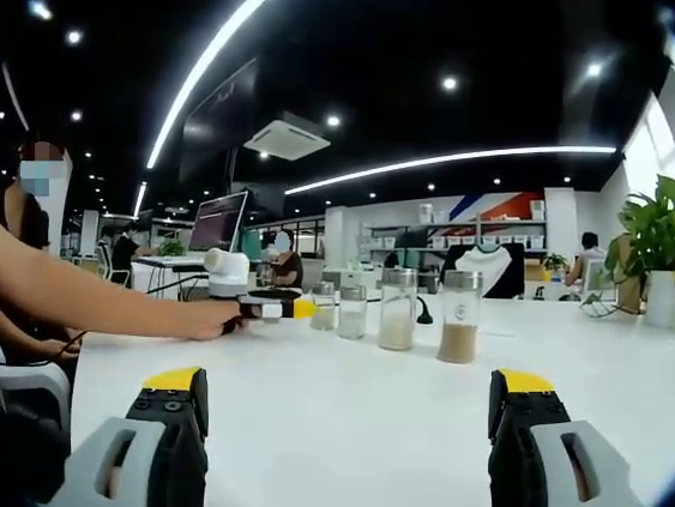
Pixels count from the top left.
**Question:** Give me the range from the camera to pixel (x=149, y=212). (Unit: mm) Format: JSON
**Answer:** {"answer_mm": 3327}

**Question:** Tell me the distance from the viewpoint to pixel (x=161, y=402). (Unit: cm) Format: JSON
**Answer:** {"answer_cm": 6.3}

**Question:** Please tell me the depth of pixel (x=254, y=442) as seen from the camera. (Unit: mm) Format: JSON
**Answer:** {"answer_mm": 131}

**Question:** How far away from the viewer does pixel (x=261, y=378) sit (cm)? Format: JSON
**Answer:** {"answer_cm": 24.0}

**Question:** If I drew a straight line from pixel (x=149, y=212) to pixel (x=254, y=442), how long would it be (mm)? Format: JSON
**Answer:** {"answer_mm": 4514}

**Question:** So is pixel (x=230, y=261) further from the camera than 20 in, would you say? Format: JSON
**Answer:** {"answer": false}

